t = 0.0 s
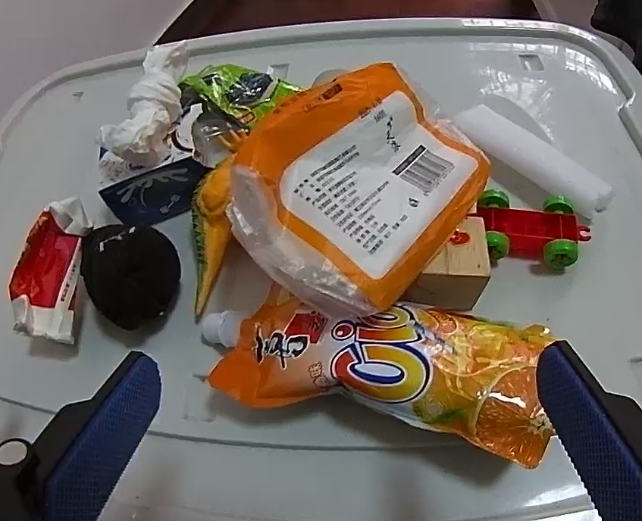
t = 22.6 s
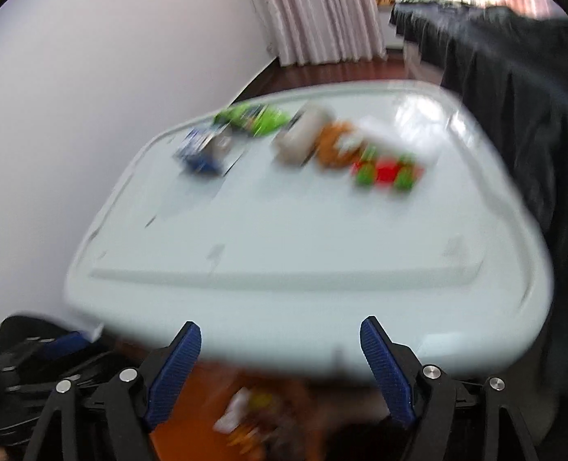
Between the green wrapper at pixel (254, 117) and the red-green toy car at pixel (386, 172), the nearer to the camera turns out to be the red-green toy car.
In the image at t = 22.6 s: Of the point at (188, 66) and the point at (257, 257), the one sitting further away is the point at (188, 66).
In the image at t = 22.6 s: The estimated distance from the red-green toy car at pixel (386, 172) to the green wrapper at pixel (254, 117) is 9.0in.
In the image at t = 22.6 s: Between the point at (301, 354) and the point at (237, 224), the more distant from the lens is the point at (237, 224).
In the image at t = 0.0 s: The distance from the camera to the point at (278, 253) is 7.2in.
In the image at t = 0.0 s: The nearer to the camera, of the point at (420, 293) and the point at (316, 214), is the point at (316, 214).
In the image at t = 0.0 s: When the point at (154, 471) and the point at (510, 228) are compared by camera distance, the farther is the point at (510, 228).
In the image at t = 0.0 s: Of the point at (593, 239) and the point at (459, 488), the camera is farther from the point at (593, 239).
